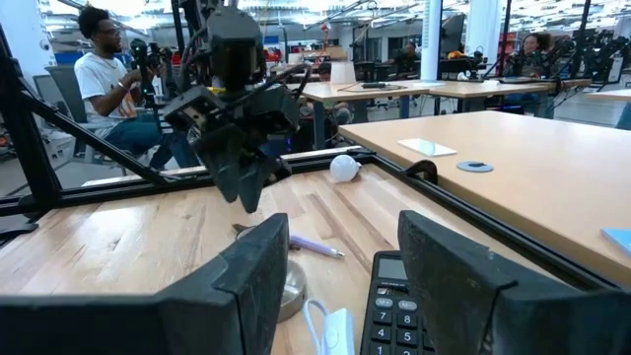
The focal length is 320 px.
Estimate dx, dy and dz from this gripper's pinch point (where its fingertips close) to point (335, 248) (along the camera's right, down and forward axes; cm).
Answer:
(1.3, 8.2, 34.0)

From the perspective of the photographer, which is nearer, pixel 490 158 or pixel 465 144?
pixel 490 158

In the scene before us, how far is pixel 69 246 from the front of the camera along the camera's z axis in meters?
0.503

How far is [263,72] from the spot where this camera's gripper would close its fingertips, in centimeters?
34.3

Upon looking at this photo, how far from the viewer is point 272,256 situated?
0.081 m

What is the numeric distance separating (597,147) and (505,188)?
0.445 m

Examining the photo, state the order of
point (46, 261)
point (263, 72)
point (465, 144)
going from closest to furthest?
1. point (263, 72)
2. point (46, 261)
3. point (465, 144)

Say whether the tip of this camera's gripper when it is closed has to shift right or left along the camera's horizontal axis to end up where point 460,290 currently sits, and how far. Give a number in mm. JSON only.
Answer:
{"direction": "right", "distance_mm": 21}

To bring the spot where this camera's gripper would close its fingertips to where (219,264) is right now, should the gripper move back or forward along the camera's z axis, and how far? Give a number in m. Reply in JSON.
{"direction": "back", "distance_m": 0.040}

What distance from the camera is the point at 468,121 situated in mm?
1233

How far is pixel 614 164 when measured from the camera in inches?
27.29

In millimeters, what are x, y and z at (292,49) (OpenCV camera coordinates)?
(-375, -1808, 4531)

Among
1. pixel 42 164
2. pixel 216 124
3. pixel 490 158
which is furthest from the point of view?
pixel 490 158

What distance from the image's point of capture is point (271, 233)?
0.284 ft

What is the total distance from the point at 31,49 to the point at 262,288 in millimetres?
4643

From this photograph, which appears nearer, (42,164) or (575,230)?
(575,230)

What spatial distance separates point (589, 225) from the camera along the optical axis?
18.05 inches

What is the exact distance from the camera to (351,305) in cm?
33.7

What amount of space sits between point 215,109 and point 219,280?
11.78 inches

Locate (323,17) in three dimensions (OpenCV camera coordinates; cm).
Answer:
(7.3, -231.2, 460.6)

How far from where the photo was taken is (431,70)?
319.6 cm

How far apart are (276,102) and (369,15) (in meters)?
4.995

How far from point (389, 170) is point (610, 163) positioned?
1.588 feet

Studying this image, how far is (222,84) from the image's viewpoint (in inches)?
15.14

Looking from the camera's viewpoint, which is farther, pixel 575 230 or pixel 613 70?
pixel 613 70

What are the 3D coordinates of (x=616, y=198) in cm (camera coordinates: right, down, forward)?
(50.4, 3.6, 53.7)

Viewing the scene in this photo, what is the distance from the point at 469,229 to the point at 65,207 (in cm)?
77.9
